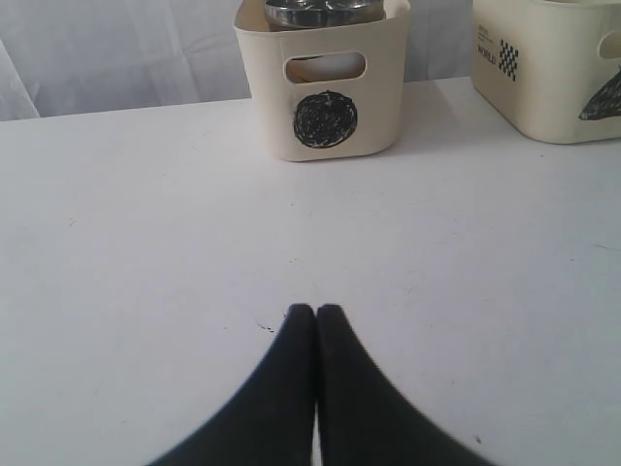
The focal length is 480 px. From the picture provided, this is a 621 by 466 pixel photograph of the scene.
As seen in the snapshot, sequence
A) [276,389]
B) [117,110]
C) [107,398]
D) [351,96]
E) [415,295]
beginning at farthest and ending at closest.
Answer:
[117,110] > [351,96] > [415,295] > [107,398] > [276,389]

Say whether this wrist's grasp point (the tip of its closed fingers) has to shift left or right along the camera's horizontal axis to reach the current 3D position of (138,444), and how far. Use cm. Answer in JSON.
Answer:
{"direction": "left", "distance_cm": 9.7}

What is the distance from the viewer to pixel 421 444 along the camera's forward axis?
0.208 feet

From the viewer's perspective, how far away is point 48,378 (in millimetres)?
316

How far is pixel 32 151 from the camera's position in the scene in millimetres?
626

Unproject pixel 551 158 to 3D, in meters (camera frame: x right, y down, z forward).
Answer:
(0.246, -0.053, 0.488)

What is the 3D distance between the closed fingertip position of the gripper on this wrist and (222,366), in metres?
0.21

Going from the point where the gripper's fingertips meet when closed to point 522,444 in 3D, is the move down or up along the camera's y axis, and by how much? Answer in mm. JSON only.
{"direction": "down", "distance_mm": 89}

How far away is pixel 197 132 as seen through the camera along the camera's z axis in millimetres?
626

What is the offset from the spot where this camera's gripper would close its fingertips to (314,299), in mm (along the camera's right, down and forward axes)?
(3, 33, 232)

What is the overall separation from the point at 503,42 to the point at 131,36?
1.727 feet

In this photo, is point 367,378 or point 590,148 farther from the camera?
point 590,148

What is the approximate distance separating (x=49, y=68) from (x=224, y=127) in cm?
33.8

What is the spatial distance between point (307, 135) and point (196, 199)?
132mm

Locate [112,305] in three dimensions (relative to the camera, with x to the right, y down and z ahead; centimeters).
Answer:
(-15.1, 7.2, 36.8)

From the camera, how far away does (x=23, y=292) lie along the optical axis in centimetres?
39.2

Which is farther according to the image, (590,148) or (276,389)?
(590,148)

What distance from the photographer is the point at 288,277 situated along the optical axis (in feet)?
1.23

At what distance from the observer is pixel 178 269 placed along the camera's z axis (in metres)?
0.40

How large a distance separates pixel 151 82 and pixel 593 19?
0.61 metres

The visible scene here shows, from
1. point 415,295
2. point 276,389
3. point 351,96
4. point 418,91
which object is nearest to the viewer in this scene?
point 276,389

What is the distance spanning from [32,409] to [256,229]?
21.1 cm

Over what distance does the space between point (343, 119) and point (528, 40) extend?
0.636 feet

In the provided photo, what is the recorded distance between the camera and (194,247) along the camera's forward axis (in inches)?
16.53

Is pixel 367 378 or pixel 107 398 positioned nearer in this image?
pixel 367 378

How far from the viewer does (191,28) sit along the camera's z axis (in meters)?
0.72

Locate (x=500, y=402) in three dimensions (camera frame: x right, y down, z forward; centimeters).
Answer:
(10.7, 10.7, 27.1)
